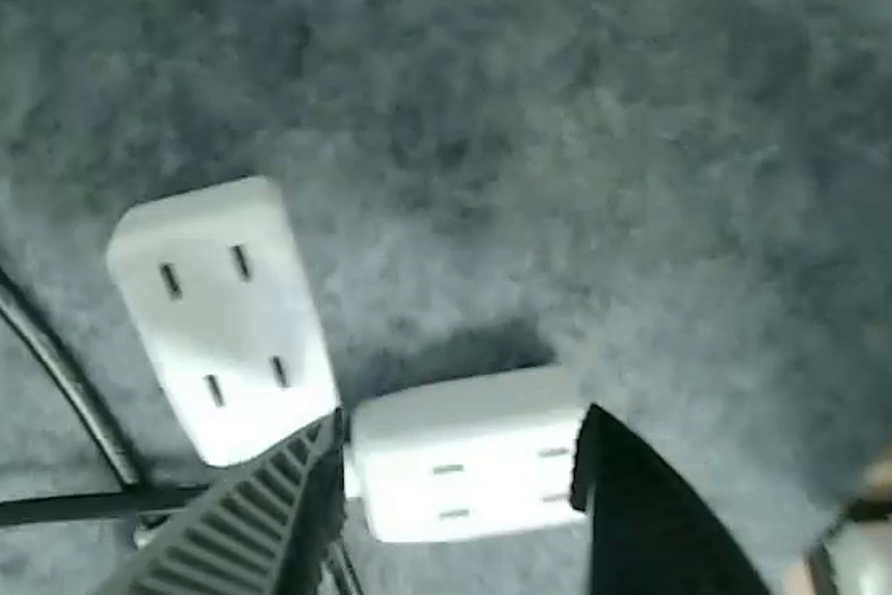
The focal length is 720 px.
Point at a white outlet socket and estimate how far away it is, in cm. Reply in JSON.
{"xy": [462, 470], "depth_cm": 16.1}
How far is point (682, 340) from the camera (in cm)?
16.9
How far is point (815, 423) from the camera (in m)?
0.187
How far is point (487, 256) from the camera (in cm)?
15.3
